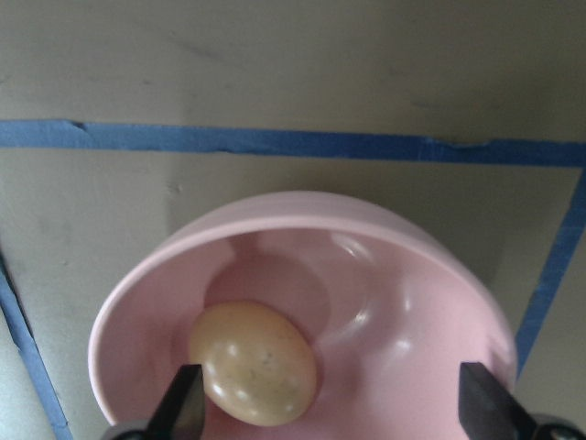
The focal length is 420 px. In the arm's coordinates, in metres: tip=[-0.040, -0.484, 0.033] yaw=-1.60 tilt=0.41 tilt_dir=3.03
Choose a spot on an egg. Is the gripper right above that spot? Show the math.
Egg: at (257, 361)
Where the gripper would land: (326, 326)
Gap right in the image ≈ -0.027 m
Gap up in the image ≈ 0.002 m
Image right, in the arm's axes = (cos(yaw), sin(yaw)) = (cos(-1.60), sin(-1.60)) = (-0.029, -1.000)
Image up, in the arm's axes = (-sin(yaw), cos(yaw)) = (1.000, -0.029)
Move = gap right × image right + gap up × image up = -0.027 × (-0.029, -1.000) + 0.002 × (1.000, -0.029) = (0.003, 0.027) m
Goal = tip + move = (-0.040, -0.484) + (0.003, 0.027) = (-0.037, -0.457) m
Length of the move = √(0.003² + 0.027²) = 0.027 m
Lined up (within 0.02 m)? 0.027 ≥ 0.02, so no
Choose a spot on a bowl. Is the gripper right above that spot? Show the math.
Bowl: at (389, 312)
Where the gripper would land: (326, 326)
Gap right in the image ≈ 0.026 m
Gap up in the image ≈ 0.012 m
Image right, in the arm's axes = (cos(yaw), sin(yaw)) = (cos(-1.60), sin(-1.60)) = (-0.029, -1.000)
Image up, in the arm's axes = (-sin(yaw), cos(yaw)) = (1.000, -0.029)
Move = gap right × image right + gap up × image up = 0.026 × (-0.029, -1.000) + 0.012 × (1.000, -0.029) = (0.011, -0.026) m
Goal = tip + move = (-0.040, -0.484) + (0.011, -0.026) = (-0.029, -0.510) m
Length of the move = √(0.011² + (-0.026)²) = 0.028 m
Lined up (within 0.02 m)? 0.028 ≥ 0.02, so no
